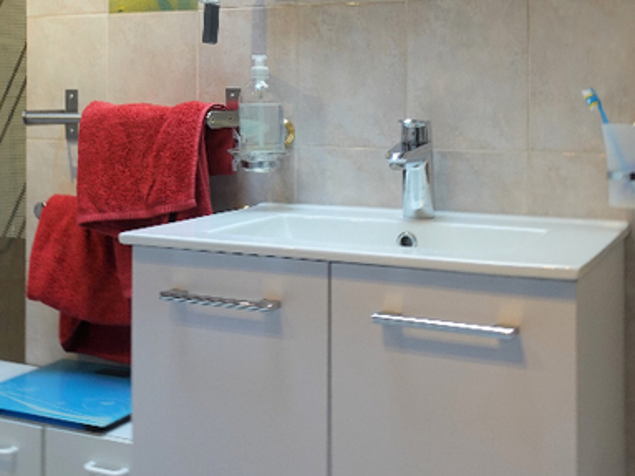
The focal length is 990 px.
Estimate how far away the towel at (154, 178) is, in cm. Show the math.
Opposite edges: (77, 169), (233, 169)
Actual size ≈ 29.2 cm
Apparent size = 233 − 77 = 156 px
Distance = focal length × actual size ÷ apparent size = 990 × 29.2 ÷ 156 = 185.3 cm
